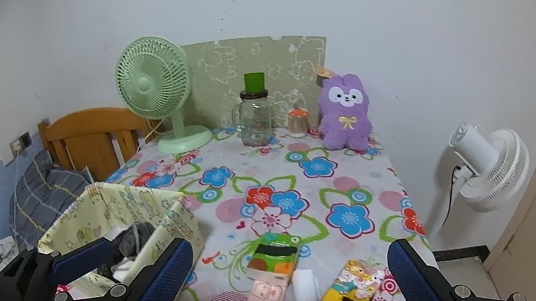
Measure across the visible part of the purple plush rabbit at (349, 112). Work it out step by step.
Real size ≈ 11.8 cm
Endpoints: (321, 114), (367, 111)
Size in the image = sqrt((367 - 321)^2 + (114 - 111)^2) = 46 px
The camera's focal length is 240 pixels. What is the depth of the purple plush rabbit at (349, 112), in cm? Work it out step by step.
Depth = focal length * real size / size in the image = 240 * 11.8 / 46 = 61.6 cm
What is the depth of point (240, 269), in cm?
29.3
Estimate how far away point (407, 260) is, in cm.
8.8
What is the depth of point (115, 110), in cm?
68.6
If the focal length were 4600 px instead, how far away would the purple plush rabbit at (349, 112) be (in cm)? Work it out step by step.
Depth = focal length * real size / size in the image = 4600 * 11.8 / 46 = 1180.0 cm
